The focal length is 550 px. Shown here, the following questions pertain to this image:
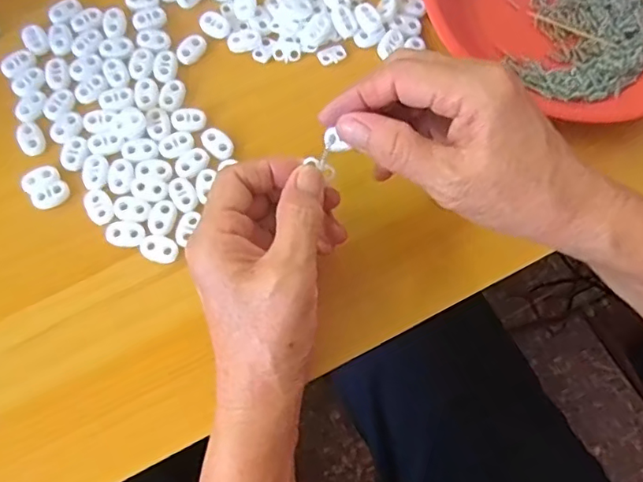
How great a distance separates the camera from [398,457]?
415mm

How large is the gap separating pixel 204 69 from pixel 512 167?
212mm

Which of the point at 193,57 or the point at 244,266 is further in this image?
the point at 193,57

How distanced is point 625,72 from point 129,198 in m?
0.330

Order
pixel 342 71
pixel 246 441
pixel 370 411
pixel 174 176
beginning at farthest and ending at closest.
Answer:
pixel 370 411
pixel 342 71
pixel 174 176
pixel 246 441

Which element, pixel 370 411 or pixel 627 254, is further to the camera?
pixel 370 411

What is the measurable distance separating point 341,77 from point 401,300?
153mm

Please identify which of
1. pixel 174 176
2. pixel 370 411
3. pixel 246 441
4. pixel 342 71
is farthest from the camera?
pixel 370 411

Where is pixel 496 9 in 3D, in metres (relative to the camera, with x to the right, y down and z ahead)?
(0.121, -0.161, 0.394)

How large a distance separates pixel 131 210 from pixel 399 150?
166 mm

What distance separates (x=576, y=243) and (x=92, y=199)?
26.7cm

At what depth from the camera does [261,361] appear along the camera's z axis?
10.03 inches

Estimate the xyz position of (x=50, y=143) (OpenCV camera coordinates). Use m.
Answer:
(-0.171, -0.062, 0.336)

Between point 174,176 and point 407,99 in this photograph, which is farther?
point 174,176

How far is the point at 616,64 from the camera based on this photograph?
378mm

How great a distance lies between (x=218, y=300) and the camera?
26.2cm

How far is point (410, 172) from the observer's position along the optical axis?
0.885ft

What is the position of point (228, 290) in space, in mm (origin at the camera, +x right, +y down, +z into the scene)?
(-44, 23, 259)

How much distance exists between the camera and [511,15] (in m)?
0.394

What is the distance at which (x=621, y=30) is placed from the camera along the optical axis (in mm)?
388

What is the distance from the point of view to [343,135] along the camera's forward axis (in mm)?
281

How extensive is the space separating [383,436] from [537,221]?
0.225 metres

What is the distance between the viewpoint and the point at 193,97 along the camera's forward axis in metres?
0.357
